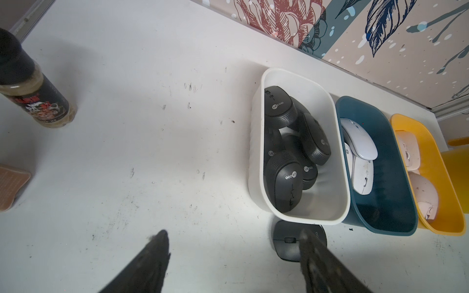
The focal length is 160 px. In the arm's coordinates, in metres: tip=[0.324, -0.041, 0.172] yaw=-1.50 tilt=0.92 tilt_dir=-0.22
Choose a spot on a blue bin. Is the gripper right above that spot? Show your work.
Blue bin: pixel (383, 211)
Where the gripper would land: (193, 225)
Gap right in the image ≈ 0.384 m
Gap up in the image ≈ 0.020 m
Image right, in the arm's axes = (cos(yaw), sin(yaw)) = (cos(-1.50), sin(-1.50)) = (0.071, -0.997)
Image up, in the arm's axes = (-sin(yaw), cos(yaw)) = (0.997, 0.071)
Move = gap right · image right + gap up · image up = 0.384 · (0.071, -0.997) + 0.020 · (0.997, 0.071) = (0.047, -0.381) m
Target = tip + move = (0.324, -0.041) + (0.047, -0.381) = (0.371, -0.422) m
Length of the move = √(0.047² + (-0.381)²) = 0.384 m
Lined up (within 0.02 m)? 0.384 ≥ 0.02, so no
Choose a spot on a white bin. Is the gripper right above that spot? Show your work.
White bin: pixel (323, 205)
Where the gripper would land: (193, 225)
Gap right in the image ≈ 0.213 m
Gap up in the image ≈ 0.027 m
Image right, in the arm's axes = (cos(yaw), sin(yaw)) = (cos(-1.50), sin(-1.50)) = (0.071, -0.997)
Image up, in the arm's axes = (-sin(yaw), cos(yaw)) = (0.997, 0.071)
Move = gap right · image right + gap up · image up = 0.213 · (0.071, -0.997) + 0.027 · (0.997, 0.071) = (0.042, -0.210) m
Target = tip + move = (0.324, -0.041) + (0.042, -0.210) = (0.366, -0.251) m
Length of the move = √(0.042² + (-0.210)²) = 0.214 m
Lined up (within 0.02 m)? 0.214 ≥ 0.02, so no
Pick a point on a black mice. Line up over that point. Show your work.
Black mice: pixel (287, 230)
Where the gripper would land: (193, 225)
Gap right in the image ≈ 0.141 m
Gap up in the image ≈ -0.008 m
Image right, in the arm's axes = (cos(yaw), sin(yaw)) = (cos(-1.50), sin(-1.50)) = (0.071, -0.997)
Image up, in the arm's axes = (-sin(yaw), cos(yaw)) = (0.997, 0.071)
Move = gap right · image right + gap up · image up = 0.141 · (0.071, -0.997) + (-0.008) · (0.997, 0.071) = (0.002, -0.141) m
Target = tip + move = (0.324, -0.041) + (0.002, -0.141) = (0.326, -0.182) m
Length of the move = √(0.002² + (-0.141)²) = 0.141 m
Lined up before moving (within 0.02 m)? 0.141 ≥ 0.02, so no
